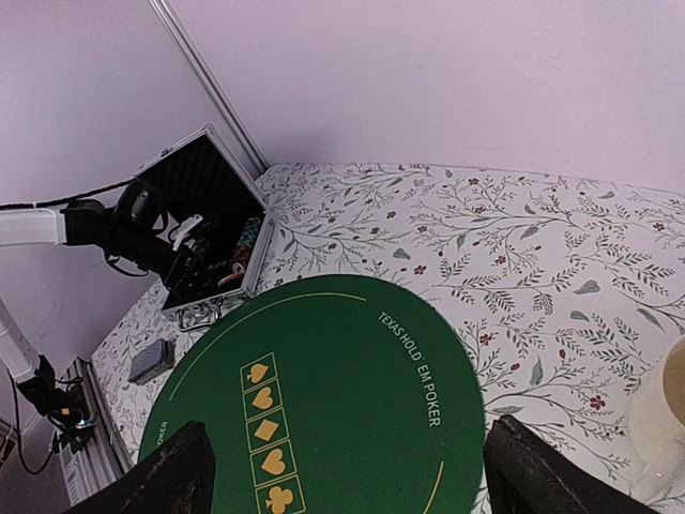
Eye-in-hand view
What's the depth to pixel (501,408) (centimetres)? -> about 30 cm
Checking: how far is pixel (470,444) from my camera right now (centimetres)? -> about 29 cm
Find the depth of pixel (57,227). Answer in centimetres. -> about 43 cm
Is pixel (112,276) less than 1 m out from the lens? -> yes
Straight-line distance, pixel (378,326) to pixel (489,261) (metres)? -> about 0.16 m
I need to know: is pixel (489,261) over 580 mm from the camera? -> no
